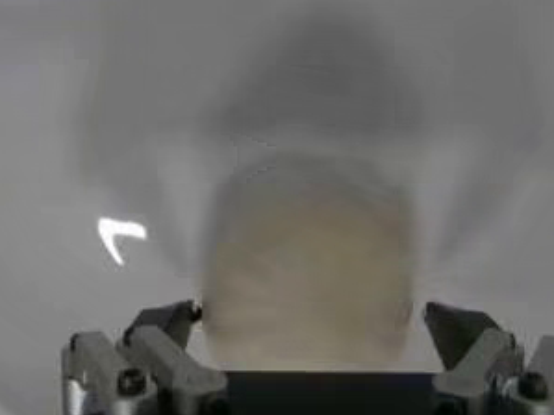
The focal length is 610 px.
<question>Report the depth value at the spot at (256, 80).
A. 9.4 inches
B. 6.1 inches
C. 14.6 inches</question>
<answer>A</answer>
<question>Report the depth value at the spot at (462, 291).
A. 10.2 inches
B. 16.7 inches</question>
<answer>A</answer>
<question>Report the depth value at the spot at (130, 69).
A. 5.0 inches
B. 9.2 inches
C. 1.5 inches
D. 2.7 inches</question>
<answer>B</answer>
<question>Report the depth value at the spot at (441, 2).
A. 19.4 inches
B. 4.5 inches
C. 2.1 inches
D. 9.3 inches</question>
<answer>D</answer>
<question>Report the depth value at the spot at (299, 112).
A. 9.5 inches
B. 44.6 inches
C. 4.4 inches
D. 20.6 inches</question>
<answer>A</answer>
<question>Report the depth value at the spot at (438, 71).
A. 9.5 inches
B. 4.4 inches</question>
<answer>A</answer>
